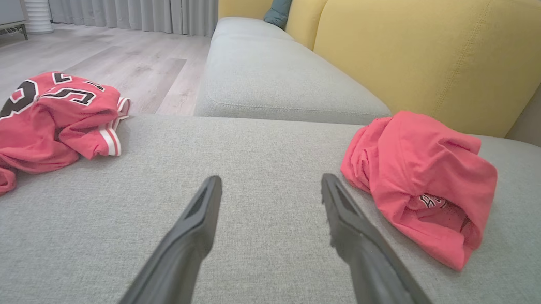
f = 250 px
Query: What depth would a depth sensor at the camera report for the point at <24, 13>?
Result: 219.9 centimetres
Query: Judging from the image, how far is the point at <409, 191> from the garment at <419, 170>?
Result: 2.2 centimetres
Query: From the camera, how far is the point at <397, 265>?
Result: 6.2 centimetres
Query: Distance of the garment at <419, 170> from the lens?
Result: 24.1 centimetres
